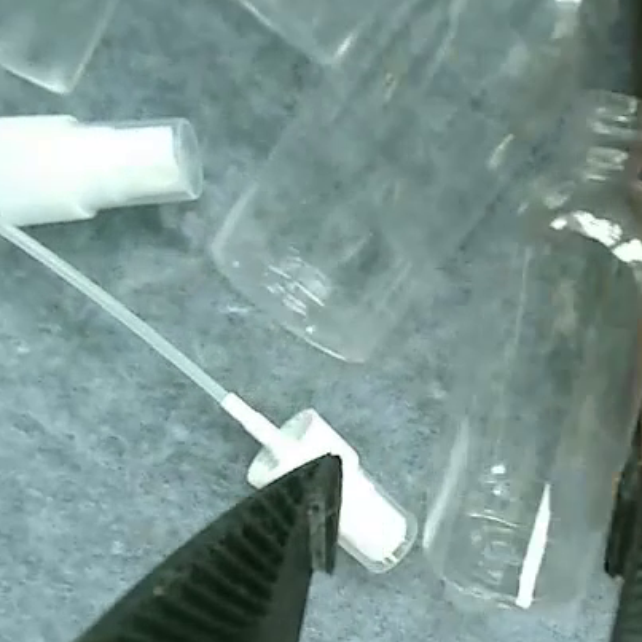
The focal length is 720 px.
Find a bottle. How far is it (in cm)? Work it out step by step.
Location: (532, 448)
Opposite edges: (489, 606), (630, 98)
Size in pixels = sqrt((630 - 489)^2 + (606 - 98)^2) = 527 px
Actual size ≈ 13.8 cm
Depth = focal length * actual size / size in pixels = 720 * 13.8 / 527 = 18.9 cm
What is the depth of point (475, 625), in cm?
20.3
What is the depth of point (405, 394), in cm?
18.5
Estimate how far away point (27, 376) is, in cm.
17.7
